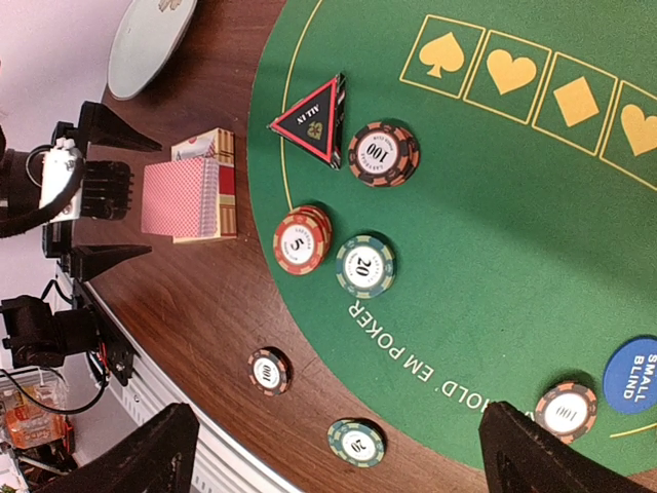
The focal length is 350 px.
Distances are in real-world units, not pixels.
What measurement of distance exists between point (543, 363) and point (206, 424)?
314 millimetres

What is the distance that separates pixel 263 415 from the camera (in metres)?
0.28

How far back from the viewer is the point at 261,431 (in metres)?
0.28

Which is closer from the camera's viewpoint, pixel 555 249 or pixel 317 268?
pixel 555 249

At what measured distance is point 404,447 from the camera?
0.707ft

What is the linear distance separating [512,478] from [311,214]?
0.19 metres

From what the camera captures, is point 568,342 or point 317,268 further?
point 317,268

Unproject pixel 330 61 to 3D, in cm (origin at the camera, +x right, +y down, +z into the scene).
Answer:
(-0.2, -13.6, 23.5)

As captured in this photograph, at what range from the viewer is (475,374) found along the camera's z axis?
0.19 meters

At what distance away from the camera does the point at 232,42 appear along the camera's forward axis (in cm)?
28.6

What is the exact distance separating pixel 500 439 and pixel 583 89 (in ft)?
0.63

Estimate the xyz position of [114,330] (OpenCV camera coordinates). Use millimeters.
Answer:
(-287, 113, 385)

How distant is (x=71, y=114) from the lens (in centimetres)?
42.6

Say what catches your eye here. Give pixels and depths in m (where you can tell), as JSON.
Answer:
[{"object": "blue button", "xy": [631, 375]}, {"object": "black red-edged triangular marker", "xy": [313, 117], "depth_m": 0.230}, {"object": "green mat", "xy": [493, 205], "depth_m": 0.187}, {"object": "pale blue dish", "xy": [149, 42], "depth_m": 0.347}]

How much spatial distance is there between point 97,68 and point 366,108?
496mm

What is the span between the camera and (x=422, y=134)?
0.674 feet

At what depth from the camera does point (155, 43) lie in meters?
0.34

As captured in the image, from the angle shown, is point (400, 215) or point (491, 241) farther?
point (400, 215)
